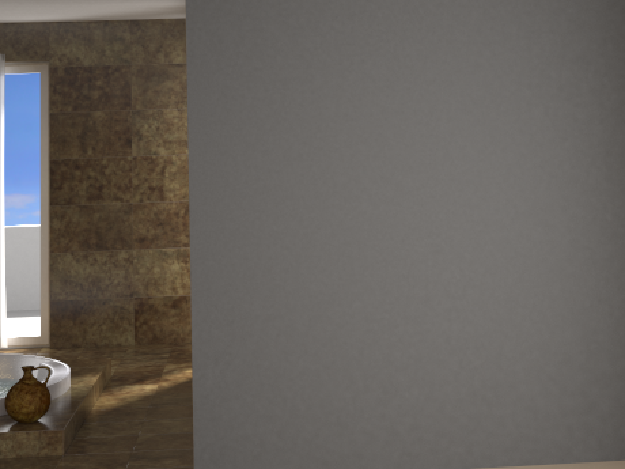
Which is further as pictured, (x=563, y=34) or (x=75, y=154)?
(x=75, y=154)

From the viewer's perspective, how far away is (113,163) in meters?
9.25

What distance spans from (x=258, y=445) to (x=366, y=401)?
517 millimetres

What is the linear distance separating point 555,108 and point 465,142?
460 millimetres

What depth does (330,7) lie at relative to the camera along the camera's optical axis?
5.46m

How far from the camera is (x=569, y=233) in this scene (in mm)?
5595

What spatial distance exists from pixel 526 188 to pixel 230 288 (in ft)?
4.76

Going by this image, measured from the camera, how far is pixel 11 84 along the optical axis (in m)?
24.2

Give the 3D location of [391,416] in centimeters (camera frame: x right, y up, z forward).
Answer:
(36, -80, 561)

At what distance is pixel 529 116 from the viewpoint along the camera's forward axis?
18.2 feet

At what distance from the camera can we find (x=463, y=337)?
5.60 meters

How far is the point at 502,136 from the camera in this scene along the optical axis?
18.2 ft

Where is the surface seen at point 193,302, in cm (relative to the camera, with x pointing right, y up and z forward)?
(-54, -29, 553)

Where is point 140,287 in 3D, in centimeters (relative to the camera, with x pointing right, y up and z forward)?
(-132, -38, 933)

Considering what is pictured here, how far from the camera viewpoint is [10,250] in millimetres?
11816

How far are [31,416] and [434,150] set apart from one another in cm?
247

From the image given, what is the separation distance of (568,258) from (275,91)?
1573 millimetres

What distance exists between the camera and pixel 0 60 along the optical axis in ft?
29.9

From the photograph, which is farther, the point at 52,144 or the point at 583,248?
the point at 52,144

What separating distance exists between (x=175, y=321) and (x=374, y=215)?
162 inches

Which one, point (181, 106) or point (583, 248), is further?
point (181, 106)
